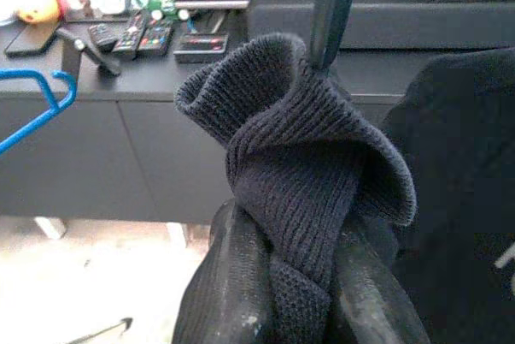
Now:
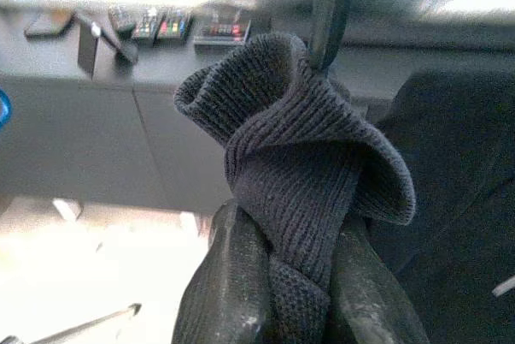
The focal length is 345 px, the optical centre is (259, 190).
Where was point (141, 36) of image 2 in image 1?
[123, 48]
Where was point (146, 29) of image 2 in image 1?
[127, 42]
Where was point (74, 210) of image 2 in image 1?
[58, 229]
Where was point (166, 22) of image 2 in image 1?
[146, 36]
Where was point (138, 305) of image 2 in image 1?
[129, 320]
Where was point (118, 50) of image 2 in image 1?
[100, 63]
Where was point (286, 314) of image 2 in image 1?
on the gripper
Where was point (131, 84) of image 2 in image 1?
[115, 94]
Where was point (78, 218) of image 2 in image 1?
[62, 236]
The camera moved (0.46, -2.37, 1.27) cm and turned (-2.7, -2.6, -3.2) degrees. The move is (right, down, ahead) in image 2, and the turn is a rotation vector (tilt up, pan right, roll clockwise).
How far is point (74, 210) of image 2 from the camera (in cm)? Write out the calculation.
Match in image 1: (58, 229)
Lens distortion: small
With the camera's turn undone = (58, 229) rotated by (2.7, 2.6, 3.2) degrees = (78, 201)
Shift in y = 201 - 210 = -9 px, too small to triangulate
Depth by eye ≈ 93.6 cm
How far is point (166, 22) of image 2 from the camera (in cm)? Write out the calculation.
Match in image 1: (146, 36)
Lens distortion: small
With the camera's turn undone = (146, 36) rotated by (2.7, 2.6, 3.2) degrees = (170, 13)
Shift in y = 13 - 22 = -9 px, too small to triangulate
Depth by eye ≈ 60.4 cm
